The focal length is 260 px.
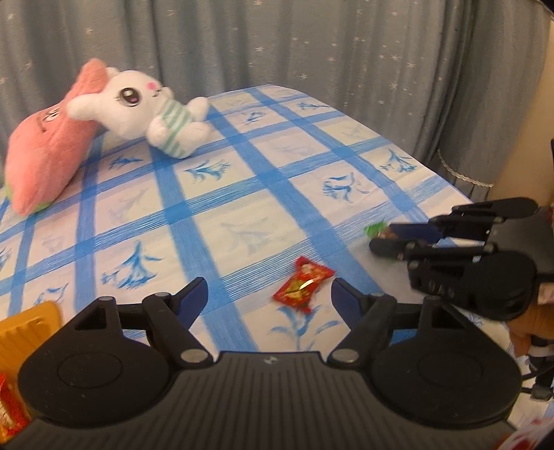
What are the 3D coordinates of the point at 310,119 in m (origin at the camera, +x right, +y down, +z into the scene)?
(0.071, -0.173, 0.422)

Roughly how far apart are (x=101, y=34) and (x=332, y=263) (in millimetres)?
534

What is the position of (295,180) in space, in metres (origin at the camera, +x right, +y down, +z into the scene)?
(0.030, -0.046, 0.305)

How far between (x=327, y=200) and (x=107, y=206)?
0.272m

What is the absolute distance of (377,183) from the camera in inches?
11.84

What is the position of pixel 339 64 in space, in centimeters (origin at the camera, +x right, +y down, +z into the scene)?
(20.1, -44.7, 63.6)

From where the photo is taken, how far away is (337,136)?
379 millimetres

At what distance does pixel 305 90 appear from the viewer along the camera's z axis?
68.2 centimetres

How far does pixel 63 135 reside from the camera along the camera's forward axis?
24.7 cm

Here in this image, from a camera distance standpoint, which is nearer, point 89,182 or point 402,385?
point 402,385

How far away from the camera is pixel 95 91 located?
24.1cm

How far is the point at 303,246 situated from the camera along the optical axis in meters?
0.239

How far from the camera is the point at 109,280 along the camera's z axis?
0.211m

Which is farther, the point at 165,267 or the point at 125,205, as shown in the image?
the point at 125,205

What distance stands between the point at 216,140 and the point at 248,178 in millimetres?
115

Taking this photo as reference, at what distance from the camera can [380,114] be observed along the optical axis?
36.09 inches

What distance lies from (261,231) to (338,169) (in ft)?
0.458

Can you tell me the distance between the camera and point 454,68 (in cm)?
81.1

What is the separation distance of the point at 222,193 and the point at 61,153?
0.236 m

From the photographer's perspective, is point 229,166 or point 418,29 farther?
point 418,29

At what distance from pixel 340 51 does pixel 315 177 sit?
1.764 feet

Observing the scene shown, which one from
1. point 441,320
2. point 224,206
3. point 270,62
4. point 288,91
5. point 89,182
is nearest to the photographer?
point 441,320

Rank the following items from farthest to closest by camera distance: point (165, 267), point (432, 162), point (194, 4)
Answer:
point (432, 162)
point (194, 4)
point (165, 267)
